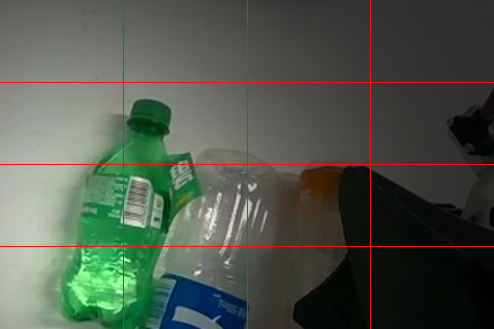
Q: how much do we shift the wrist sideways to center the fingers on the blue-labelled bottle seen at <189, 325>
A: 0.3 inches right.
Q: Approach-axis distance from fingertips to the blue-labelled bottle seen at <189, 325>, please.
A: Approximately 1.9 inches.
